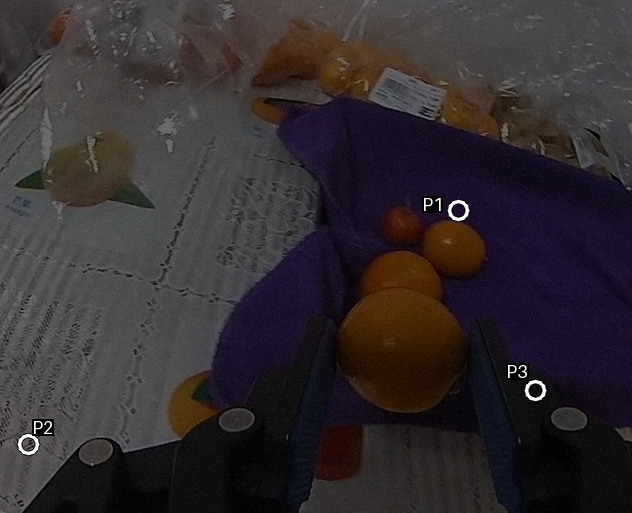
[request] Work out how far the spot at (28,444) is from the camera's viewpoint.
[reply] About 15.8 centimeters.
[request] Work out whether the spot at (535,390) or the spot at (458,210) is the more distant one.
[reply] The spot at (458,210).
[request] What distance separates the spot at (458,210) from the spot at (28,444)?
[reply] About 29.4 centimeters.
